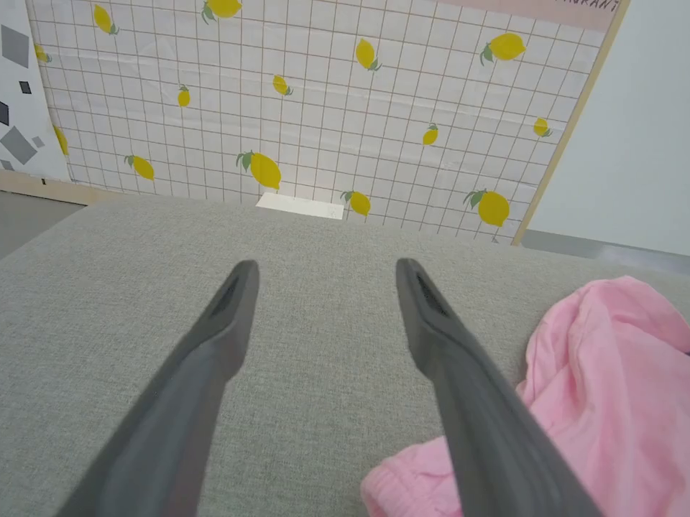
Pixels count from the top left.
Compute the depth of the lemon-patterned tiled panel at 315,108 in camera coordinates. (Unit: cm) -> 79.2 centimetres
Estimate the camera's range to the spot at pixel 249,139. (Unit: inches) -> 33.1 inches
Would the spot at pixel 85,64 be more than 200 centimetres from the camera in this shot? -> no
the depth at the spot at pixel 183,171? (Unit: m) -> 0.898 metres
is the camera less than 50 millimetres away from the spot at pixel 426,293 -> no
